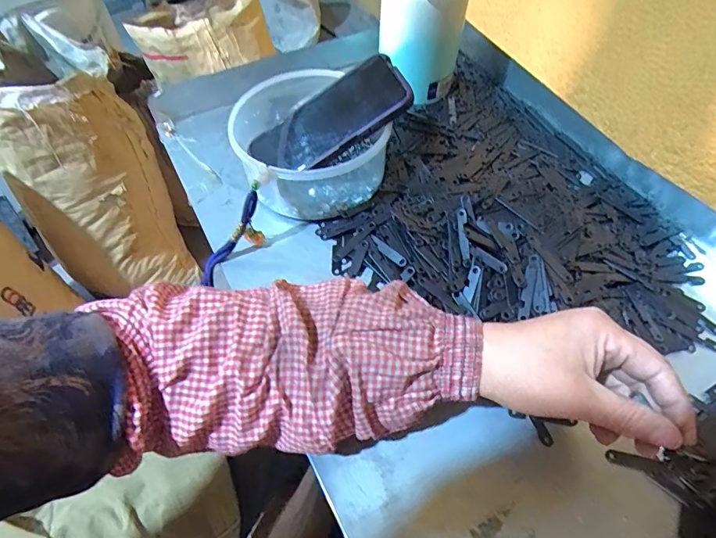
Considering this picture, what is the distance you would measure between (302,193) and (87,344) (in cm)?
22.4

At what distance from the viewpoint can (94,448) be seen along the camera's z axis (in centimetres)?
24.3

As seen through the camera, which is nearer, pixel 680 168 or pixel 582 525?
pixel 582 525

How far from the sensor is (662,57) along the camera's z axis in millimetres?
1072

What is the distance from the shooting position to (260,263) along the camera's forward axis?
0.41m

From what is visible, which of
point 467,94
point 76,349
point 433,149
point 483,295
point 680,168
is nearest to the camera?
point 76,349

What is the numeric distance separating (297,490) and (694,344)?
44.3 cm

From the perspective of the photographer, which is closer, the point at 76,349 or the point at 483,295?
the point at 76,349

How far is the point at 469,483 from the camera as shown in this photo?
0.994 feet

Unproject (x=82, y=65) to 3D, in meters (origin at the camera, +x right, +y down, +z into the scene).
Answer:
(-0.620, -0.458, 1.005)

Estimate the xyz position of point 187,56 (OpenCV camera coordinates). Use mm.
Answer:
(-404, -502, 1056)

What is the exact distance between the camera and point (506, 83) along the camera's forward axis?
1.768ft

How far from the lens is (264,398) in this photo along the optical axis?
0.28m

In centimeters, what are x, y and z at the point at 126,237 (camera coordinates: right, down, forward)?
(-57.5, -7.9, 110.8)

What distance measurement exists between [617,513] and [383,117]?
13.58 inches

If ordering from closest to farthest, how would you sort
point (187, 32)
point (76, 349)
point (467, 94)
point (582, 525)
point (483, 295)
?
1. point (76, 349)
2. point (582, 525)
3. point (483, 295)
4. point (467, 94)
5. point (187, 32)

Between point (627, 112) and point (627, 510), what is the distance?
3.964 ft

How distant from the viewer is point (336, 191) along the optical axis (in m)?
0.43

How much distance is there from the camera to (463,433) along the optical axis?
322 millimetres

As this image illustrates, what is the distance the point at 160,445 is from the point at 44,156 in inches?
31.37

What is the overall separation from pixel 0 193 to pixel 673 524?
178.2cm

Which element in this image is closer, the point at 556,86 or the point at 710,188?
the point at 710,188

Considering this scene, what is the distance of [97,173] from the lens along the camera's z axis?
3.181ft
